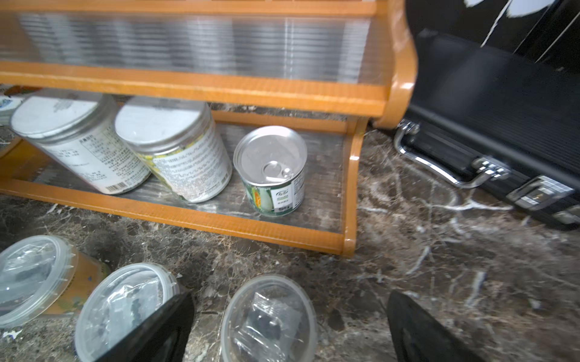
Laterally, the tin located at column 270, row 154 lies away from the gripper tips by 0.019 meters left.
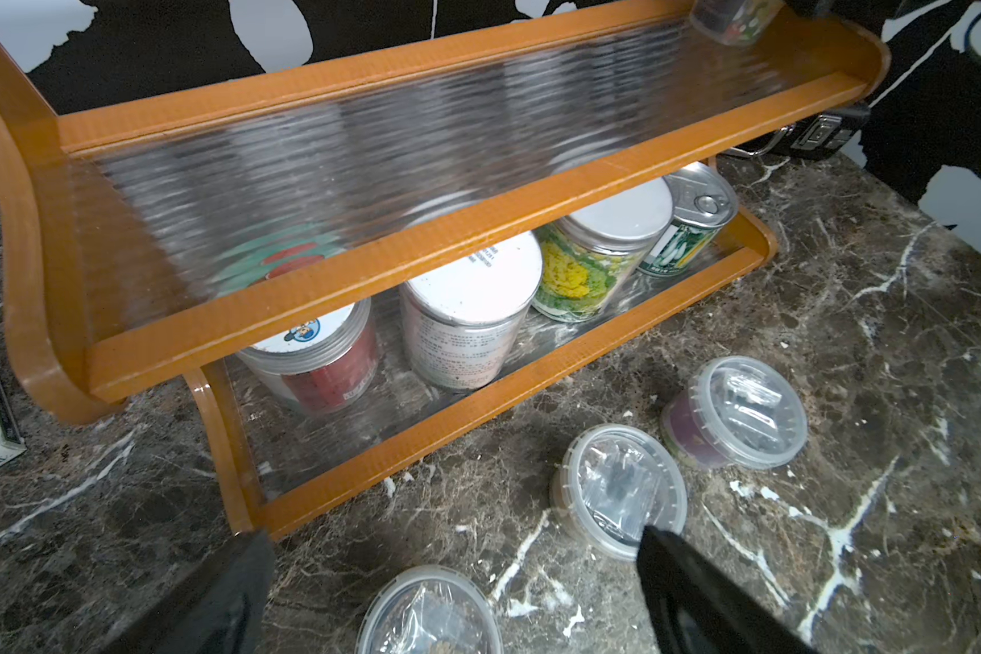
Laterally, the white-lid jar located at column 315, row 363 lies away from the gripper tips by 0.075 meters left.
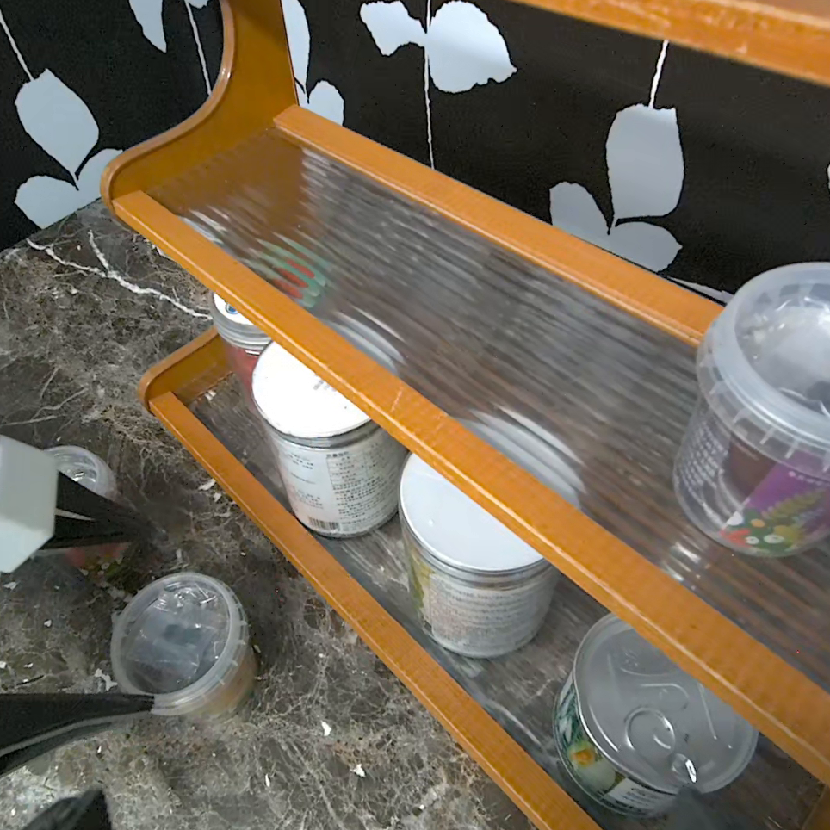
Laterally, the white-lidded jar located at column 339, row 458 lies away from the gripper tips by 0.025 meters left.
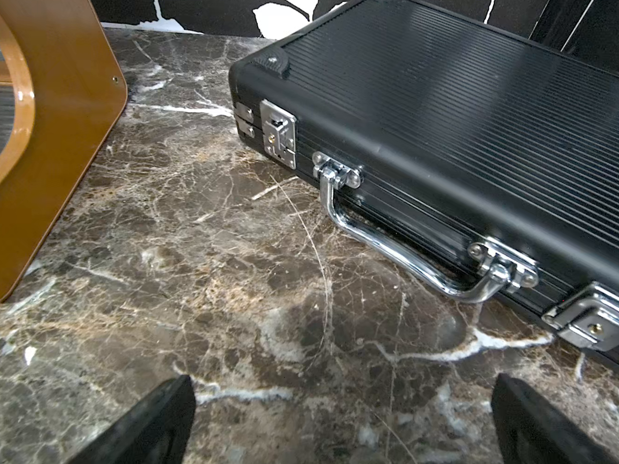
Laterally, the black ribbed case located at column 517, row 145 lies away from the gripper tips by 0.102 meters right.
